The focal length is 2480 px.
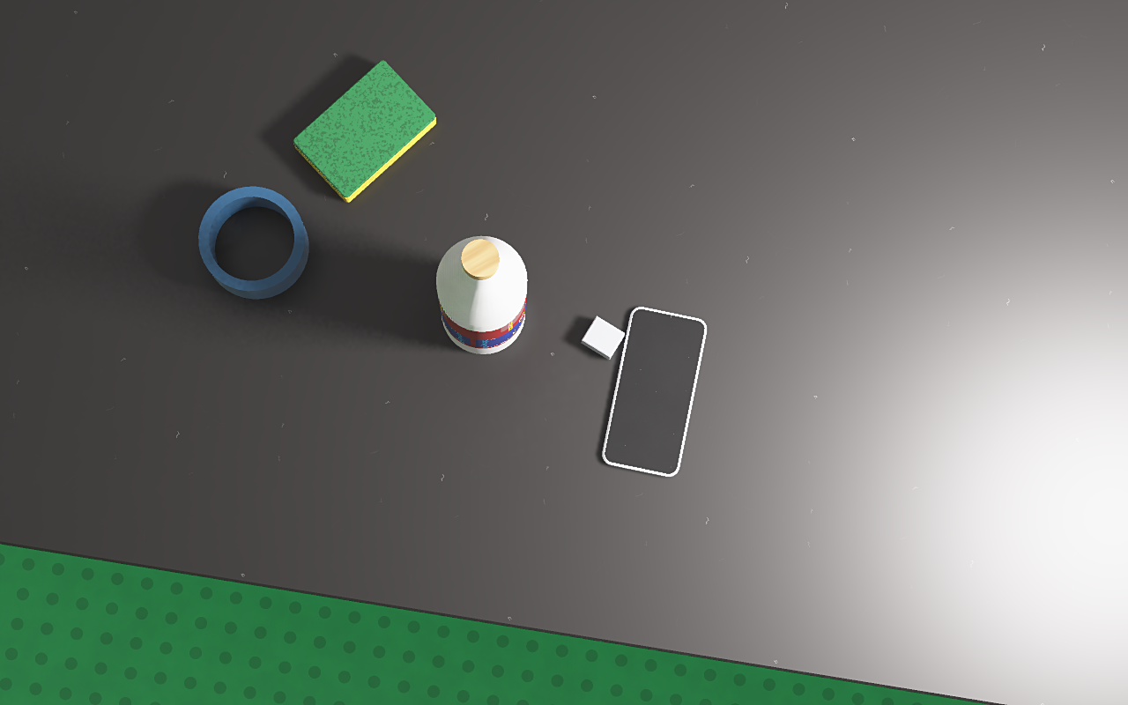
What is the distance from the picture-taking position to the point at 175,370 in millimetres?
2235

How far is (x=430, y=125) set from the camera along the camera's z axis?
88.75 inches

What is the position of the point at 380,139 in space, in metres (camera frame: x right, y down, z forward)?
(-0.166, -0.192, 2.238)

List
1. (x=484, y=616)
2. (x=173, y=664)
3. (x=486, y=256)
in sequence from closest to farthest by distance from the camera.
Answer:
(x=486, y=256) < (x=484, y=616) < (x=173, y=664)

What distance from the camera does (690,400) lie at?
2.235 m

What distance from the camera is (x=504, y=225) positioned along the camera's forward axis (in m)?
2.259

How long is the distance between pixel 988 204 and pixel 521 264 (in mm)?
479

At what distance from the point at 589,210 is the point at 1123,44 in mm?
520

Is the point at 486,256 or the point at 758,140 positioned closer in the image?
the point at 486,256

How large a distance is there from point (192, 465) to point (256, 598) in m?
0.911

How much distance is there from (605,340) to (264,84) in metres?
0.393

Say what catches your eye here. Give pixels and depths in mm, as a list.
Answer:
- block (603, 337): 2227 mm
- bottle (482, 294): 2017 mm

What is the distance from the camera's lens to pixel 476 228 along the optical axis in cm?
225.8

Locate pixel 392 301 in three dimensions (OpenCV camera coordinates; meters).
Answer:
(-0.156, -0.046, 2.248)

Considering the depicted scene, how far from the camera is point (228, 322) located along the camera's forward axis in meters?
2.242

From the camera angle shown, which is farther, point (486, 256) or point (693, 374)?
point (693, 374)

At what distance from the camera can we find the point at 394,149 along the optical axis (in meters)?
2.237

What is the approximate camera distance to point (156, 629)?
3102 millimetres
